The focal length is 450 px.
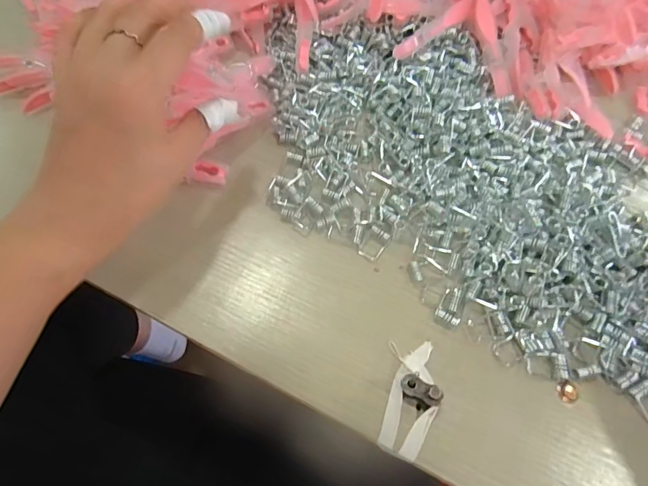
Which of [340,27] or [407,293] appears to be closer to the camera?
[407,293]

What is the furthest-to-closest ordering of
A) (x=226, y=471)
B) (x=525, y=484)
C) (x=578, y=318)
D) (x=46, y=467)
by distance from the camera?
(x=226, y=471)
(x=46, y=467)
(x=578, y=318)
(x=525, y=484)

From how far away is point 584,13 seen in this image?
36.1 cm

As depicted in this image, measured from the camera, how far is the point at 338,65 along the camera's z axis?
36.0cm

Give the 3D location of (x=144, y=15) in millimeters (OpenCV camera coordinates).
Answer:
(-93, -117, 222)

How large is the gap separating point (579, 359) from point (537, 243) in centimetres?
7.1

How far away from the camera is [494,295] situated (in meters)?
0.285

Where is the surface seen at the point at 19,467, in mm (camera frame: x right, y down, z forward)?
(-292, 215, 404)

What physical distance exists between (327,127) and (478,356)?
0.188 metres

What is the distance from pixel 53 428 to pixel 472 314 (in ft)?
1.367

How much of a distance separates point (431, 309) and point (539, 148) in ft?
0.490

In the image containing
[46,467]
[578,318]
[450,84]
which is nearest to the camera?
[578,318]

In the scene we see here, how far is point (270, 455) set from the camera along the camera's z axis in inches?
22.43

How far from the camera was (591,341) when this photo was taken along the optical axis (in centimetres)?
27.6

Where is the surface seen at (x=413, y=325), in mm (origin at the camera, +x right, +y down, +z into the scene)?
(54, 51, 280)

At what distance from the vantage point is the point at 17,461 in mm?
401

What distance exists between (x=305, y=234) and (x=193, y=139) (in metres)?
0.101

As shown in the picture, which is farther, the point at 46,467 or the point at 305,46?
the point at 46,467

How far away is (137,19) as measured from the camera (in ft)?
0.717

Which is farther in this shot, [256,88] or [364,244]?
[256,88]

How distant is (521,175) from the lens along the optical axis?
32.5 centimetres

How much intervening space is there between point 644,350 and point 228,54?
35.6 centimetres

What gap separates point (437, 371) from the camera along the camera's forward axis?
268mm
